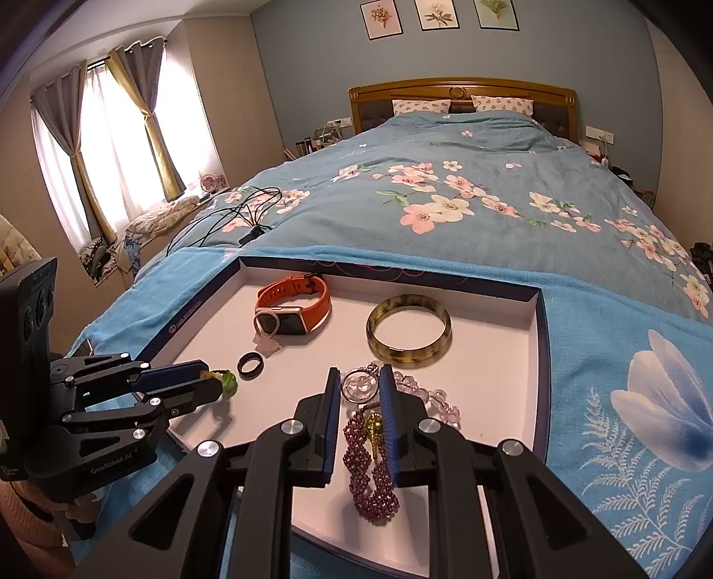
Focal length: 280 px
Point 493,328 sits 18.4 cm from the camera.
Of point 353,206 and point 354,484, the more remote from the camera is point 353,206.
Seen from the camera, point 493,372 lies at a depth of 15.9 cm.
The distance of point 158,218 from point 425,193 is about 208.7 cm.
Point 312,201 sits 60.0 cm from the camera.
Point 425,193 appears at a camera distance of 50.9 cm.
